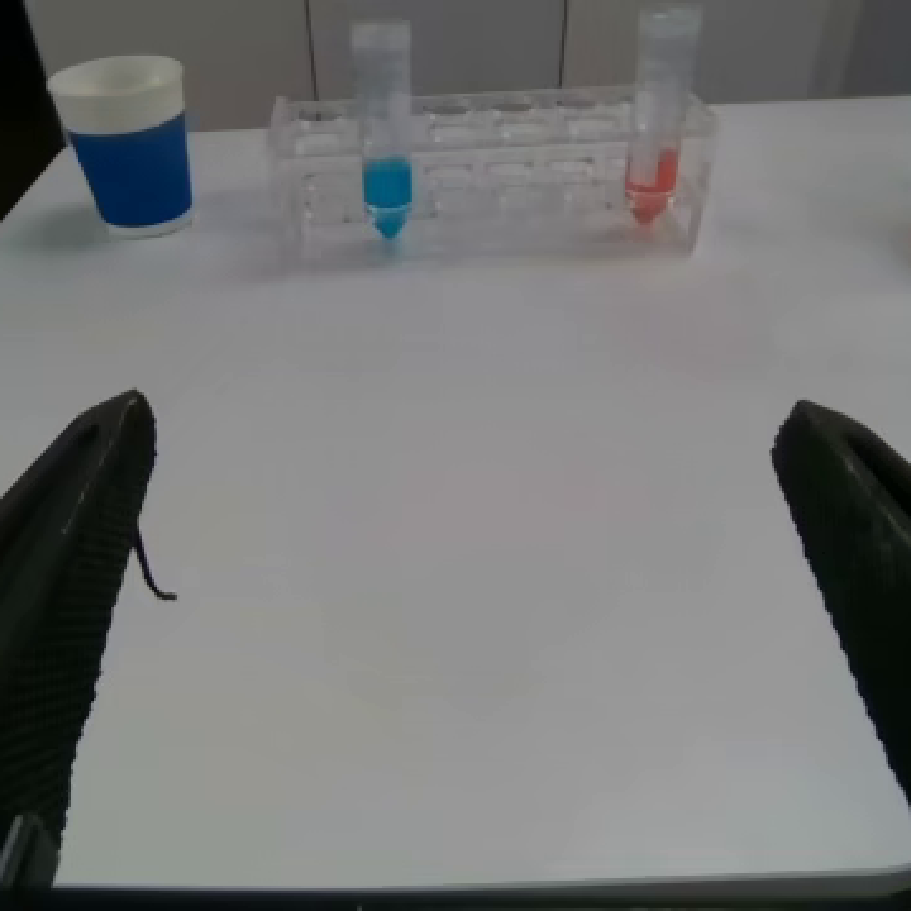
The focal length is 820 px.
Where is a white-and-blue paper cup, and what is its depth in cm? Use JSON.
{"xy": [117, 92], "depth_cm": 44.9}
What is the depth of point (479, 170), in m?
0.452
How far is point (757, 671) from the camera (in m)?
0.257
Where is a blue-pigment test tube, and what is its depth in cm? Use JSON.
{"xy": [383, 39], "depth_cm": 41.4}
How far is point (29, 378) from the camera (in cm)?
40.3
